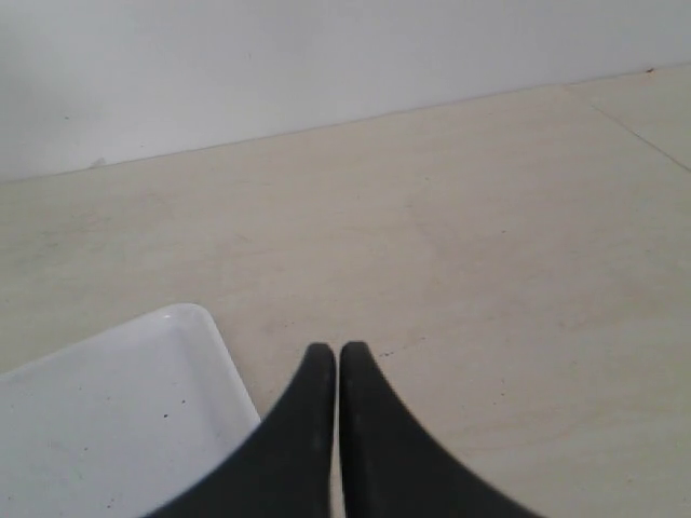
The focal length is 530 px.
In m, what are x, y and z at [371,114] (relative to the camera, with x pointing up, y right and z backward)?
(0.151, 0.036, -0.661)

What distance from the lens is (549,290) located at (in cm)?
37.1

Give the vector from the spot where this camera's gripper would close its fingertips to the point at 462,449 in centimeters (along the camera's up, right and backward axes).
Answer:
(-8.1, 6.4, -16.3)

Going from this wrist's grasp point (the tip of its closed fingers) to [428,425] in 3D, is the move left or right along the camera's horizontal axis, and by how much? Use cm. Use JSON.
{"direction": "right", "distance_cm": 4.8}

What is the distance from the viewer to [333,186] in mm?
537

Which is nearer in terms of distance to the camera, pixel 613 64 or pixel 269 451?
pixel 269 451

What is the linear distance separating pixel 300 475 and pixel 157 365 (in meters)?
0.322

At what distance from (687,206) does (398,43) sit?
1.116 feet

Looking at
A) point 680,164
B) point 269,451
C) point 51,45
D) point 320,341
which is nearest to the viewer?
point 269,451

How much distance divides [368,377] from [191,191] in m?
0.503

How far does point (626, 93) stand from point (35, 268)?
0.651 metres

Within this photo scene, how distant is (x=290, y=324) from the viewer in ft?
1.238

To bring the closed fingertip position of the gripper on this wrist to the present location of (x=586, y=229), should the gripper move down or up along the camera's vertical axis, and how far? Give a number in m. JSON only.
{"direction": "up", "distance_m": 0.038}

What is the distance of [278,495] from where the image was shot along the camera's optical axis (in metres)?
0.063

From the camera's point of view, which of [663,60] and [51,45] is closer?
[51,45]

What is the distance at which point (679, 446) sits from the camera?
268mm

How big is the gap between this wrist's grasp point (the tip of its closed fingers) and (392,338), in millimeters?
238

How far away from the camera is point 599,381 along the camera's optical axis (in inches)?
12.03

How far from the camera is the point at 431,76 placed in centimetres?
64.0

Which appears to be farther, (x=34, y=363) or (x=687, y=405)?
(x=34, y=363)

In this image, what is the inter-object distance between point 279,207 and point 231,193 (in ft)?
0.223

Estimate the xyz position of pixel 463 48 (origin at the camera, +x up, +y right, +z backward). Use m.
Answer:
(0.220, 0.140, -0.623)

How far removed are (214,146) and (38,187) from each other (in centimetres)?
20.6

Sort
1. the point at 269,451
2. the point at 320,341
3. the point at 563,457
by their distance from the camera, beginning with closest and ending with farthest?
the point at 269,451 < the point at 563,457 < the point at 320,341

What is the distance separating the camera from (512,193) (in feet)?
1.572

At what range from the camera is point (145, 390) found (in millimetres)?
346

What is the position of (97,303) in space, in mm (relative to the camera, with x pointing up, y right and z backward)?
(-54, -196, -428)
